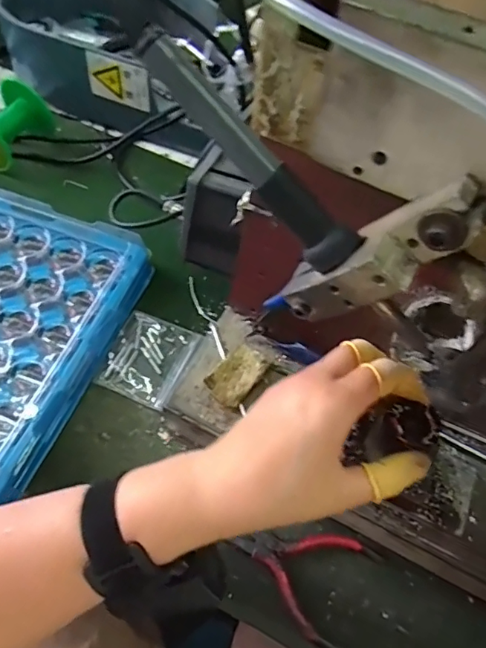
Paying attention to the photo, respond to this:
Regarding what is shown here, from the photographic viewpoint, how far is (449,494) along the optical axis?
13.03 inches

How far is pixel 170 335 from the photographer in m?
0.45

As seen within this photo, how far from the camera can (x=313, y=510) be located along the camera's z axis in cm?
26.4

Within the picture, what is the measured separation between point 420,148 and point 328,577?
0.984ft

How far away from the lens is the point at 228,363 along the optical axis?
0.38m

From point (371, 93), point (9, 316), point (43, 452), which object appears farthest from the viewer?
point (9, 316)

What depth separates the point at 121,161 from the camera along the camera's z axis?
22.68 inches

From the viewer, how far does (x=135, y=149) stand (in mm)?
578

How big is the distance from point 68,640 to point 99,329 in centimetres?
29.8

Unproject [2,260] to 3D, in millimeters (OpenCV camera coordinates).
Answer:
(-225, -59, 468)

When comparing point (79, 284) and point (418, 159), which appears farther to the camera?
point (79, 284)

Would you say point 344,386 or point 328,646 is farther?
point 328,646

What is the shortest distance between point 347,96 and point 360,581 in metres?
0.32

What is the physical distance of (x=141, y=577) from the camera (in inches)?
10.36

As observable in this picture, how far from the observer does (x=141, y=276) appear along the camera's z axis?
18.33 inches

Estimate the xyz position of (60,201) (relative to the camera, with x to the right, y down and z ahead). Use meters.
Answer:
(-0.200, -0.135, 0.550)

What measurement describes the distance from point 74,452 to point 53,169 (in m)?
0.32

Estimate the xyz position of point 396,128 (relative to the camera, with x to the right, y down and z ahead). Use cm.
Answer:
(5.4, -6.9, 17.7)

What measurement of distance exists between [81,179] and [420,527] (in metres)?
0.47

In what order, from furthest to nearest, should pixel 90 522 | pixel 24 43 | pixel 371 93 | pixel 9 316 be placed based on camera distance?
pixel 24 43, pixel 9 316, pixel 90 522, pixel 371 93

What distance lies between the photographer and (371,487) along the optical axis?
0.27m

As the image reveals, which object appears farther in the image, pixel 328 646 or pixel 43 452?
pixel 43 452

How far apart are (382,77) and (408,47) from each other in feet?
0.05
